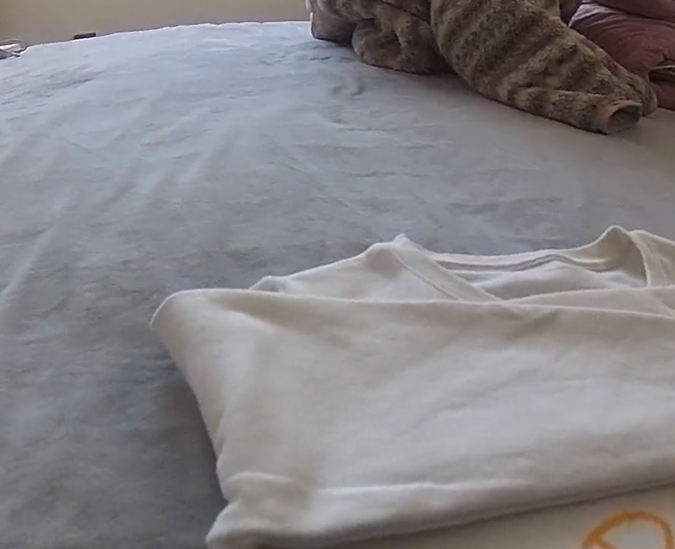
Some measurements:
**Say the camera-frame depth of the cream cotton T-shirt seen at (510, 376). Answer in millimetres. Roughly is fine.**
227 millimetres.

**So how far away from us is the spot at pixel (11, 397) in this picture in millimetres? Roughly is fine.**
218 millimetres.

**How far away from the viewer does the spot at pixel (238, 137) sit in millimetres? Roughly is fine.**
513 millimetres.

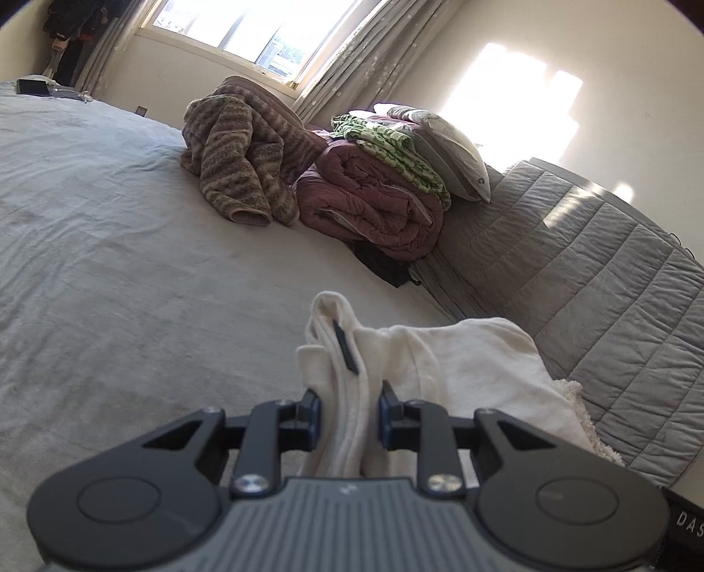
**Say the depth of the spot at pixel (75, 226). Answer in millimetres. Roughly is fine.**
334 millimetres.

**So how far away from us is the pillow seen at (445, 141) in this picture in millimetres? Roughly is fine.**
929 millimetres.

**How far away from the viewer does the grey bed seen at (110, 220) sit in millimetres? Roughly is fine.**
400 millimetres.

